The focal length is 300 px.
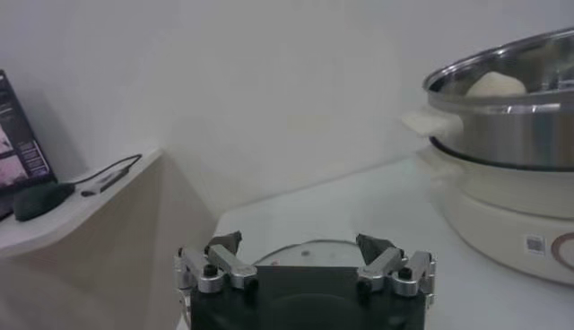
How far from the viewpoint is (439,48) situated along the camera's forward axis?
0.605 meters

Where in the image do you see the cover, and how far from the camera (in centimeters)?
[309, 251], 49.3 centimeters

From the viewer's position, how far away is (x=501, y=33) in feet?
1.939

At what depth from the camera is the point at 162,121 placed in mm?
677

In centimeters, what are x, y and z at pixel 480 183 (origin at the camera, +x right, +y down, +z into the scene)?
(21.8, 1.9, 33.2)

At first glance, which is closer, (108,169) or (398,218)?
(398,218)

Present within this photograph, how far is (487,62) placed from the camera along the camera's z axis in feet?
1.439

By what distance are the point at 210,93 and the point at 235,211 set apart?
0.287 m

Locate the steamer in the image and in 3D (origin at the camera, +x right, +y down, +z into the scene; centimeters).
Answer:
(511, 143), at (21.3, -2.1, 27.9)

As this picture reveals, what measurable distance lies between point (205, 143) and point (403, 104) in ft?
1.502

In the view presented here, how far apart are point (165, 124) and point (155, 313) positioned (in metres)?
0.603

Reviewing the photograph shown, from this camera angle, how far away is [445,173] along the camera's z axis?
355mm

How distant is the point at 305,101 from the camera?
2.145 feet

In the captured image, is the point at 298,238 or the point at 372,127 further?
the point at 372,127

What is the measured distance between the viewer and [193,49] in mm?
618

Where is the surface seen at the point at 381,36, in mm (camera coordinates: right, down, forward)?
(190, -265, 599)

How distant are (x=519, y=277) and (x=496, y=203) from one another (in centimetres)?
9.8

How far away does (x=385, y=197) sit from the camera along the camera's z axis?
579mm

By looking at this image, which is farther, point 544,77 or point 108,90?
point 108,90
